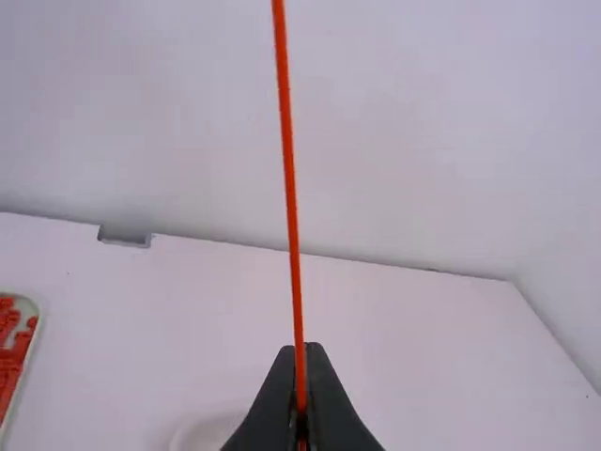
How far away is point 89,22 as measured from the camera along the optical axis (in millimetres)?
355

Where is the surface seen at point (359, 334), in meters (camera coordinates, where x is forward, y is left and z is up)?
(0.530, -0.083, -0.150)

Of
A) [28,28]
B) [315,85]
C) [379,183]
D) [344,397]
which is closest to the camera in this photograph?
[344,397]

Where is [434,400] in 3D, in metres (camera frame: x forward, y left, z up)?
(0.492, -0.179, -0.230)

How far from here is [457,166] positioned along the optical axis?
587mm

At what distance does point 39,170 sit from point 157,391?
0.982 feet

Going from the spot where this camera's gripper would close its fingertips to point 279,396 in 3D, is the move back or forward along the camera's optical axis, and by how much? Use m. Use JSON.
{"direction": "back", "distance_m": 0.029}

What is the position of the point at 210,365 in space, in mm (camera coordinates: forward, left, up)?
(405, 100, -150)

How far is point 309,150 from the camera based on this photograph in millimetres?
510

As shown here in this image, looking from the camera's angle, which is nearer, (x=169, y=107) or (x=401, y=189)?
(x=169, y=107)

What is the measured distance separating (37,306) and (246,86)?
324mm

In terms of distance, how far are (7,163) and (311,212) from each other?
1.297 ft

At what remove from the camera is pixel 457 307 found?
0.678 metres

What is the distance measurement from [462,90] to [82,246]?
1.762 ft

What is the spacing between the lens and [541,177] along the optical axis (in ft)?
2.115

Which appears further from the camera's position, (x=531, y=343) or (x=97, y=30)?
(x=531, y=343)

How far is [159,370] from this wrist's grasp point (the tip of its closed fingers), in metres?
0.339

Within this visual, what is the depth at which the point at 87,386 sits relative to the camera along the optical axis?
0.342 metres

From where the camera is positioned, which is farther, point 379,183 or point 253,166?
point 379,183

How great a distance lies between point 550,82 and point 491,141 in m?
0.106

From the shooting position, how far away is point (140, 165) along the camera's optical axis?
18.34 inches

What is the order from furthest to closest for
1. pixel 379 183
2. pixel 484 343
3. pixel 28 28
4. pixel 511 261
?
pixel 511 261 > pixel 484 343 > pixel 379 183 > pixel 28 28

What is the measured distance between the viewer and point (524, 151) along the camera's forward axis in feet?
1.954

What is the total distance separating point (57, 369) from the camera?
13.44 inches

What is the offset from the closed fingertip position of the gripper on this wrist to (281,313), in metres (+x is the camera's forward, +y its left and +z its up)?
(0.407, 0.029, -0.079)

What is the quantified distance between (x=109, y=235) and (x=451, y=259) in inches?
24.50

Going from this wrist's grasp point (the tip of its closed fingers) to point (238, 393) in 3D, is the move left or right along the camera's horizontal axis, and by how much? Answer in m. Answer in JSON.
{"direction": "left", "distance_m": 0.068}
